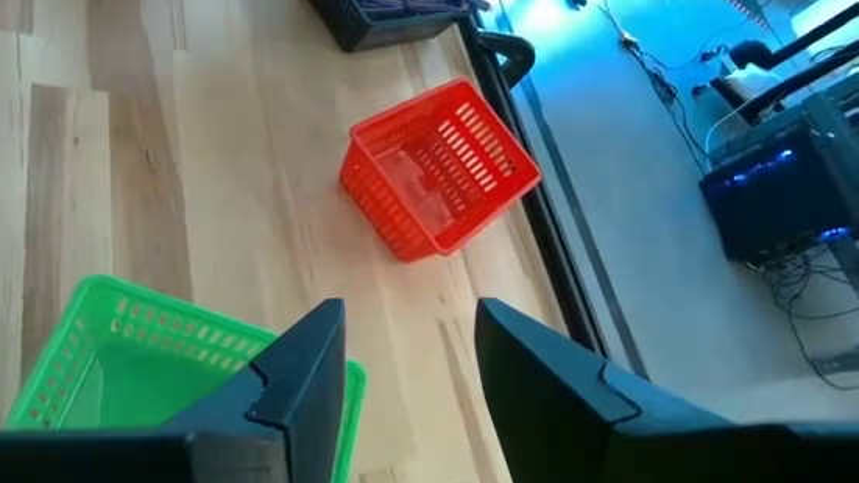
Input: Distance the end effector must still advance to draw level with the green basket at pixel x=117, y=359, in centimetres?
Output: In the gripper's forward direction, the gap from the tips to the green basket at pixel x=117, y=359 measures 13.5 centimetres.
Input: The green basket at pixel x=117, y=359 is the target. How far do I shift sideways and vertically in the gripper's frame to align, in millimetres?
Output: The in-plane displacement from the gripper axis to the green basket at pixel x=117, y=359 amounts to 147 millimetres left and 105 millimetres down.
